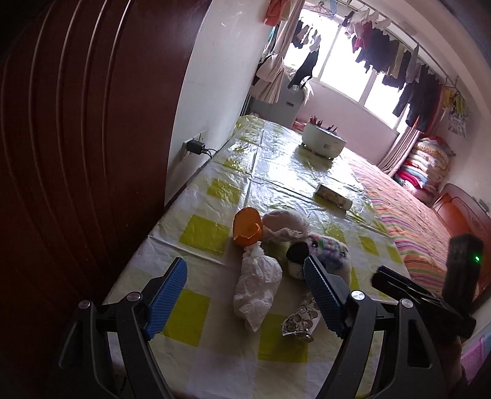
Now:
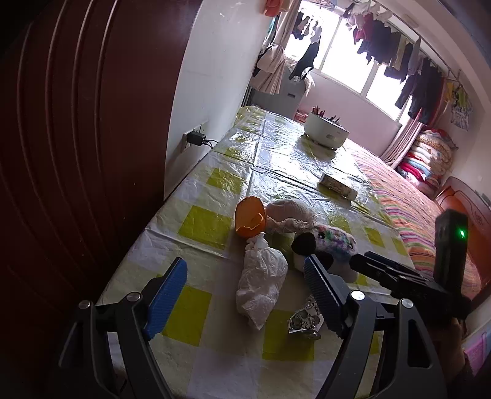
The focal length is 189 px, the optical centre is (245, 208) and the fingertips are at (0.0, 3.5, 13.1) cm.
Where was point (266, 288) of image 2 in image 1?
[261, 293]
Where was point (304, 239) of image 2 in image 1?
[298, 248]
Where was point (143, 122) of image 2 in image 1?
[147, 134]
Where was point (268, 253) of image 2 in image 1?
[263, 261]
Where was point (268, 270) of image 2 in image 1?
[263, 277]
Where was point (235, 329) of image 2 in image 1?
[232, 331]
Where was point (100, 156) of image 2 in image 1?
[106, 166]
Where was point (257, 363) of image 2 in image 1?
[253, 363]
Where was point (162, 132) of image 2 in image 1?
[164, 142]
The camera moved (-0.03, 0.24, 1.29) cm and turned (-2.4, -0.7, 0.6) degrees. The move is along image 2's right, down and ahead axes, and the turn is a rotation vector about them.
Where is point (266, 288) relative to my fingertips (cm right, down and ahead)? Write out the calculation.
In image 1: (261, 293)
Lens distortion: small
With the camera's turn undone = (261, 293) rotated by (2.4, 0.7, -0.6) degrees = (264, 284)
Shift in y = 284 − 288 = -4 px, too small to triangulate
Depth ≈ 15.0 cm
Right of the camera ≈ 1.8 cm
Down from the camera ≈ 6.8 cm
From the fingertips = (right, down, depth) − fingertips = (1.8, 6.8, 15.0) − (0.0, 3.5, 13.1) = (1.8, 3.3, 1.9) cm
If I closed now, would that point be between the fingertips? no
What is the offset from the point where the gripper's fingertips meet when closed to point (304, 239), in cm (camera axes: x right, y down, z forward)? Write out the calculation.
In image 1: (298, 248)
Lens distortion: small
With the camera's turn undone = (298, 248) rotated by (2.4, 0.7, -0.6) degrees = (300, 239)
Shift in x = 300 − 304 = -4 px, too small to triangulate
Depth ≈ 20.4 cm
Right of the camera ≈ 6.7 cm
Down from the camera ≈ 3.5 cm
From the fingertips = (right, down, depth) − fingertips = (6.7, 3.5, 20.4) − (0.0, 3.5, 13.1) = (6.7, 0.0, 7.3) cm
If I closed now, would that point be between the fingertips? no
